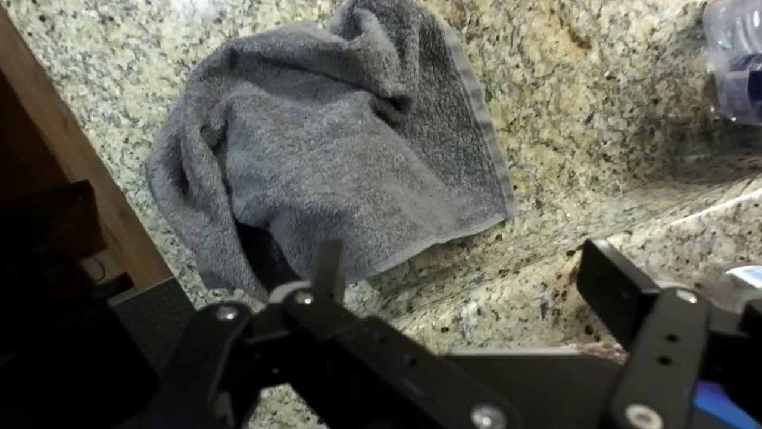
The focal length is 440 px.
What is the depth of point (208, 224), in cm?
38.4
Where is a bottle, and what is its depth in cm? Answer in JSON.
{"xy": [738, 282], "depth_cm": 33.0}
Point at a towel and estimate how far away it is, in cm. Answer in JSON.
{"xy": [357, 161], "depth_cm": 34.0}
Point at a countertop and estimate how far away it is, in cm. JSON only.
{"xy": [512, 307], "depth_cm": 38.1}
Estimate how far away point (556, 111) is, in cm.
44.9
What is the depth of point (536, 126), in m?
0.453
